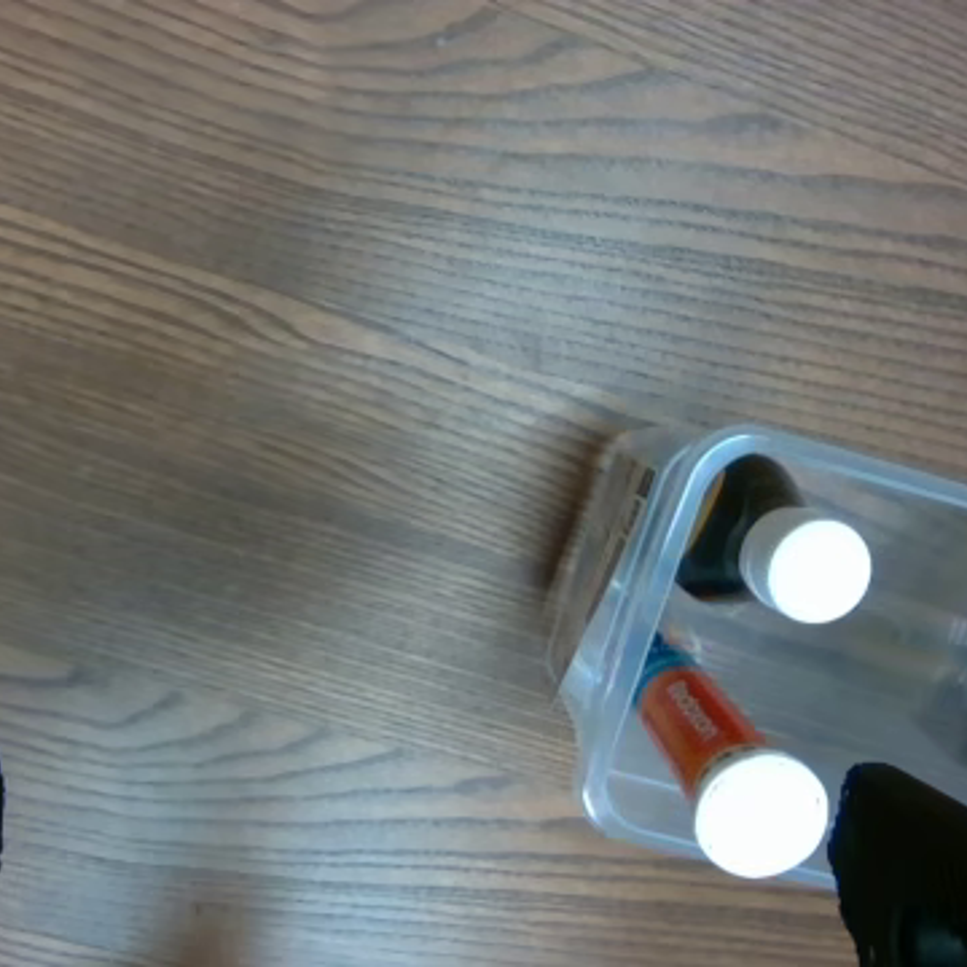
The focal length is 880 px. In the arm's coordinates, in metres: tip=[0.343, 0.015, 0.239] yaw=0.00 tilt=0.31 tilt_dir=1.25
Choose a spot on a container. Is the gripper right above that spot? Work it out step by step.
Container: pixel (874, 686)
Going straight down, the gripper lands at: (347, 470)
Error right in the image ≈ 0.227 m
Error up in the image ≈ -0.095 m
Image right, in the arm's axes = (cos(yaw), sin(yaw)) = (cos(0.00), sin(0.00)) = (1.000, 0.000)
Image up, in the arm's axes = (-sin(yaw), cos(yaw)) = (0.000, 1.000)
Move = error right × image right + error up × image up = 0.227 × (1.000, 0.000) + (-0.095) × (0.000, 1.000) = (0.227, -0.095) m
Target = tip + move = (0.343, 0.015) + (0.227, -0.095) = (0.570, -0.080) m
Length of the move = √(0.227² + (-0.095)²) = 0.246 m
Lined up (within 0.02 m)? 0.246 ≥ 0.02, so no
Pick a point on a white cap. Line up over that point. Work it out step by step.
White cap: pixel (801, 554)
Going straight down, the gripper lands at: (347, 470)
Error right in the image ≈ 0.120 m
Error up in the image ≈ -0.006 m
Image right, in the arm's axes = (cos(yaw), sin(yaw)) = (cos(0.00), sin(0.00)) = (1.000, 0.000)
Image up, in the arm's axes = (-sin(yaw), cos(yaw)) = (0.000, 1.000)
Move = error right × image right + error up × image up = 0.120 × (1.000, 0.000) + (-0.006) × (0.000, 1.000) = (0.120, -0.006) m
Target = tip + move = (0.343, 0.015) + (0.120, -0.006) = (0.463, 0.009) m
Length of the move = √(0.120² + (-0.006)²) = 0.120 m
Lined up already (within 0.02 m)? 0.120 ≥ 0.02, so no
